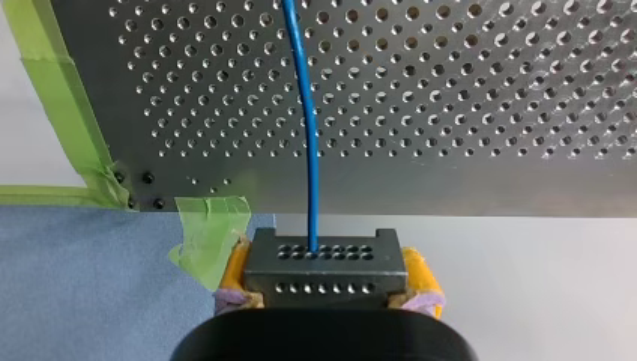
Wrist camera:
[INFO] farther item, the dark connector at (x=322, y=262) vs the spot at pixel (x=141, y=45): The spot at pixel (x=141, y=45)
[INFO] the spot at pixel (x=319, y=263) depth estimate: 12cm
[INFO] distance to the spot at pixel (x=386, y=47) minus distance to the spot at pixel (x=262, y=259): 20cm
[INFO] viewer distance to the spot at pixel (x=434, y=106): 34cm
